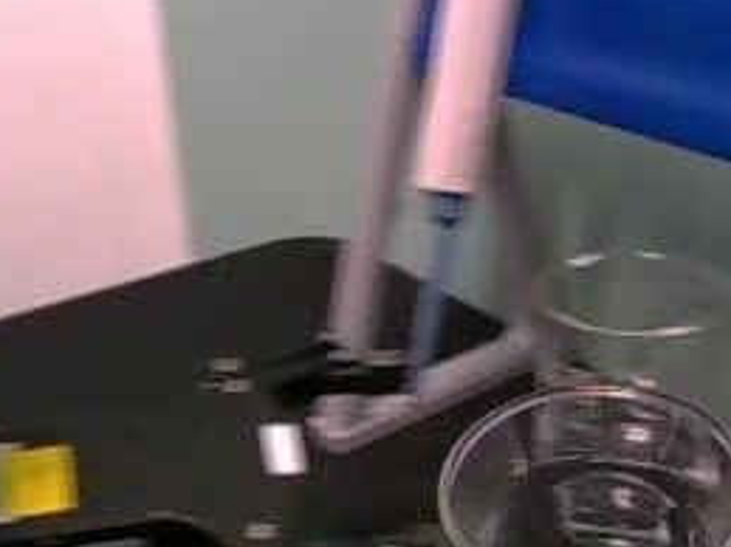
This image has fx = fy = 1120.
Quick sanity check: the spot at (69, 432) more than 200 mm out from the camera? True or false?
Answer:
true
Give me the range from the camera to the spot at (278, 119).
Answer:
92.2 cm
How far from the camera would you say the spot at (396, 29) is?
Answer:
53.4 cm
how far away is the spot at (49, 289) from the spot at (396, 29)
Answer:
66.2 cm
